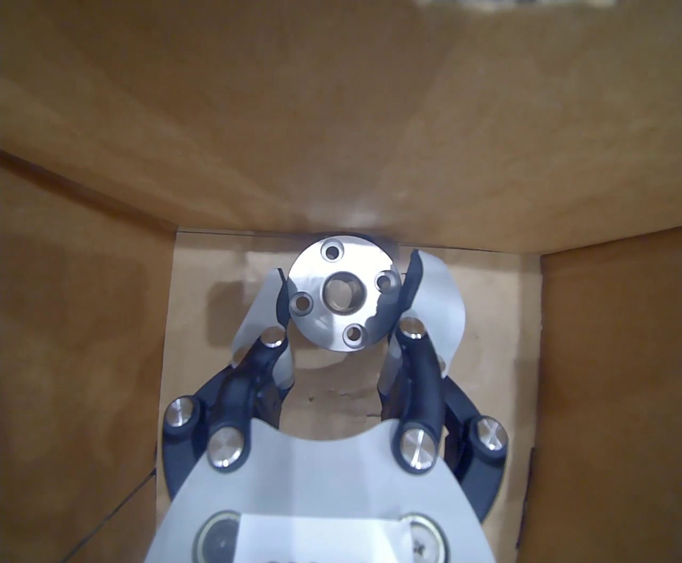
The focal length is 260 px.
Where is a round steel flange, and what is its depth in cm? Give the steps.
Pixel: (344, 284)
Edge pixels: (338, 351), (348, 235)
Size in pixels = √((348 − 338)² + (351 − 235)²) = 116 px
Physical size ≈ 5.3 cm
Distance = focal length × physical size / size in pixels = 260 × 5.3 / 116 = 11.9 cm
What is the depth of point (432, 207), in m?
0.088
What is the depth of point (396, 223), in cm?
11.0
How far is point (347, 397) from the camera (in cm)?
14.5
